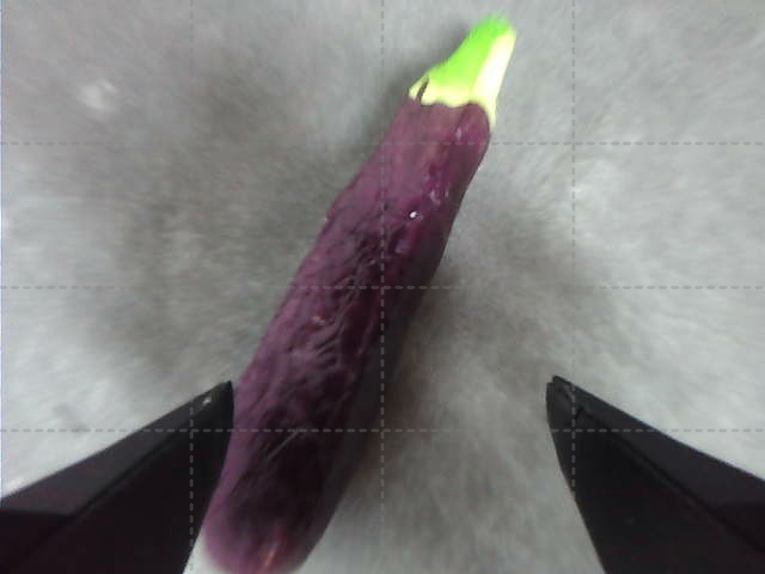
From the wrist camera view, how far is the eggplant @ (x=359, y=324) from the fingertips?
1.1 inches
